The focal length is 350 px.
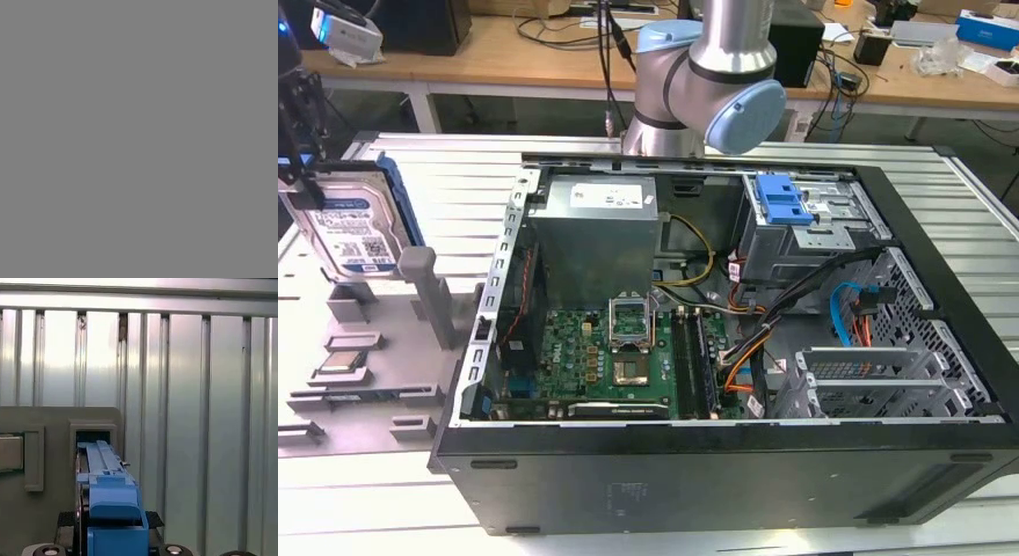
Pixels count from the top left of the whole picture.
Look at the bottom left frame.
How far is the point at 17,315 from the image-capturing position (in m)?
0.316

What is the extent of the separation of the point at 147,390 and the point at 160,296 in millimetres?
94

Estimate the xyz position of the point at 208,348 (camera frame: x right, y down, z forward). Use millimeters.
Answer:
(67, -68, 353)

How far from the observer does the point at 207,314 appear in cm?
34.7

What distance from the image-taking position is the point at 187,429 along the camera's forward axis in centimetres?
34.9

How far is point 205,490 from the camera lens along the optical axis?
1.168 feet

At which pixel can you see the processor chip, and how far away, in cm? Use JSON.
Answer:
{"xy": [4, 453], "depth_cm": 30.2}

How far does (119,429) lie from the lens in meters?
0.329

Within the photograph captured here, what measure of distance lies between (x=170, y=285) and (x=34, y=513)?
0.819ft

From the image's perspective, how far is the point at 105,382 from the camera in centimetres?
33.4

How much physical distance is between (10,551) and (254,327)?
31.5 centimetres

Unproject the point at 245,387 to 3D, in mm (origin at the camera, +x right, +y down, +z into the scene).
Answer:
(102, -30, 358)

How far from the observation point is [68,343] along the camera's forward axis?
0.326 metres

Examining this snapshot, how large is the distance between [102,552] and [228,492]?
25.6 cm

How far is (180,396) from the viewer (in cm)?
34.7

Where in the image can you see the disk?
(102, 469)

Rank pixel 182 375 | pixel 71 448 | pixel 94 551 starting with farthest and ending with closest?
1. pixel 182 375
2. pixel 71 448
3. pixel 94 551

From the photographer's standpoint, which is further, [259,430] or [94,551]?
[259,430]

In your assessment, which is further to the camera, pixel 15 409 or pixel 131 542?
pixel 15 409
